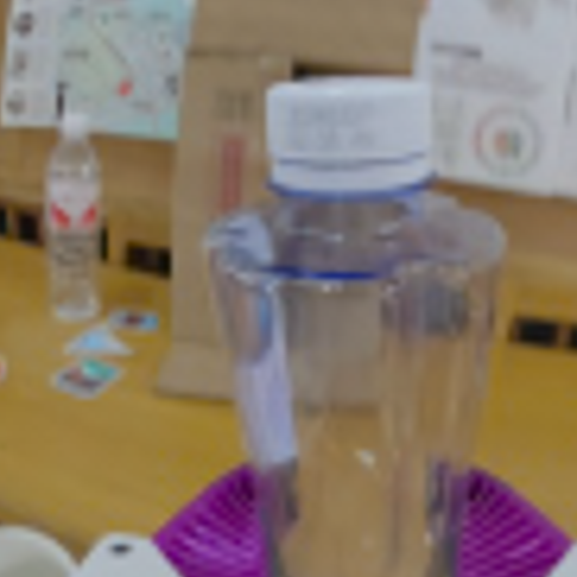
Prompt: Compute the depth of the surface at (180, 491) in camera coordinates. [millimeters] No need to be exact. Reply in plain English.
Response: Roughly 380 millimetres.

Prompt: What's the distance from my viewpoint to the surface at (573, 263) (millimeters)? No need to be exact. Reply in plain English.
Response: Roughly 658 millimetres.

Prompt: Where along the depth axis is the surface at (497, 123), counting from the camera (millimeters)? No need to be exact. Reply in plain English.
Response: Looks like 616 millimetres.

